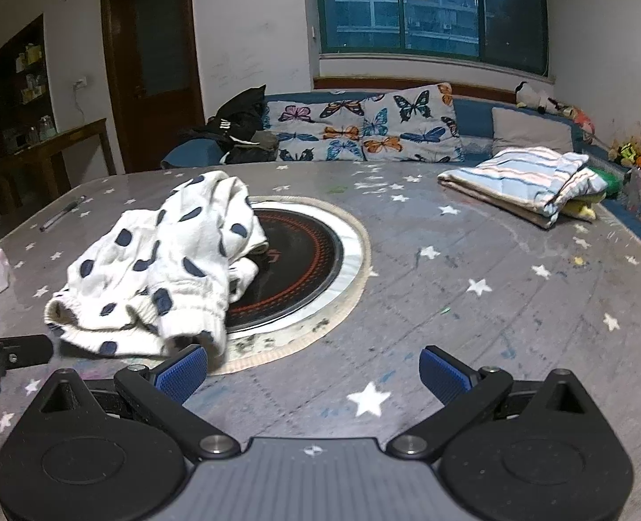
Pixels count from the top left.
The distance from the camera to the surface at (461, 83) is 198.3 cm.
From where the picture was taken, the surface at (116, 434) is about 4.8 cm away.
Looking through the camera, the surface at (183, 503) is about 3.7 cm away.
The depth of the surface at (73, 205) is 54.0 cm.
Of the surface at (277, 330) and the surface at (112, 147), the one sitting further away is the surface at (112, 147).
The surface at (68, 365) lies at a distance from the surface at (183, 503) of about 25.9 cm.
